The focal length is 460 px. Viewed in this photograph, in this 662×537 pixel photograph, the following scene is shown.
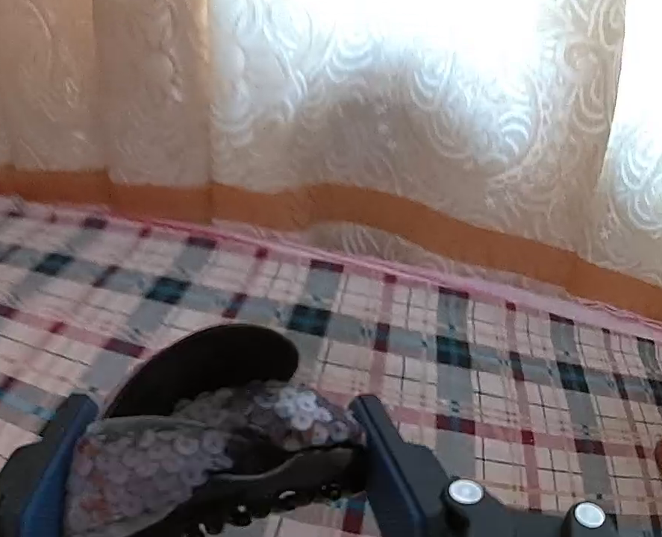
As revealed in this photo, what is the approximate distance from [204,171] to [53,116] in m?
0.133

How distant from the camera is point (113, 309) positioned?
0.232m

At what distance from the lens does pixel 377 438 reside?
95 mm

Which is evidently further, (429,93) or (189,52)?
(429,93)

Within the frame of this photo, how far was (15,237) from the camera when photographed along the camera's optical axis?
0.275 meters

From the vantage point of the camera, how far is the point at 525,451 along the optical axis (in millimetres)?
199

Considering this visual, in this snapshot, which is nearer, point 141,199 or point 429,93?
point 429,93

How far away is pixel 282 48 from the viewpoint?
0.827ft

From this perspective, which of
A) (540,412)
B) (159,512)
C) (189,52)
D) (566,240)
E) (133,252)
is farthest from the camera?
(566,240)

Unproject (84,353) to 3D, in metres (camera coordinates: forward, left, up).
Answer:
(0.200, 0.121, -0.043)

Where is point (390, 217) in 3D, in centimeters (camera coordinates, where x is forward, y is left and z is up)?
(33.8, -4.5, 3.8)

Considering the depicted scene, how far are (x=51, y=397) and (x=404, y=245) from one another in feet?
0.845

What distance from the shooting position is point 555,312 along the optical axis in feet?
0.977

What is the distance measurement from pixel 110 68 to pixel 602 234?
1.208 ft

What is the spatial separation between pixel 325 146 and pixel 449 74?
0.102 metres

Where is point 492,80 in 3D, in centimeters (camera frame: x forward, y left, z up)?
(25.9, -10.7, 11.6)

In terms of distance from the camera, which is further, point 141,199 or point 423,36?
point 141,199

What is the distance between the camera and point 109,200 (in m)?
0.321

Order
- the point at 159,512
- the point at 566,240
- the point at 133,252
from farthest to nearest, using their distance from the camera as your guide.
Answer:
the point at 566,240 > the point at 133,252 > the point at 159,512

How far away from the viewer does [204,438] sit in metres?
0.086

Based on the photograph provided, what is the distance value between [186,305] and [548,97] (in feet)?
0.832

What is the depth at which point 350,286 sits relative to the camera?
0.942ft

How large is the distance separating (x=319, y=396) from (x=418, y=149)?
242mm
